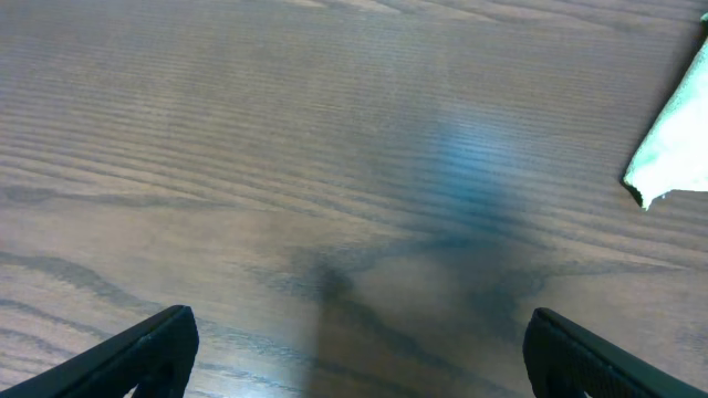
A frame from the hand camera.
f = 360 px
how far sideways is the lime-green cloth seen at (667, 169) from the tool tip
(Unit: m) -> 0.185 m to the right
Would a 0.059 m advance of the TCP along its approach vector fall short of the lime-green cloth? -> yes
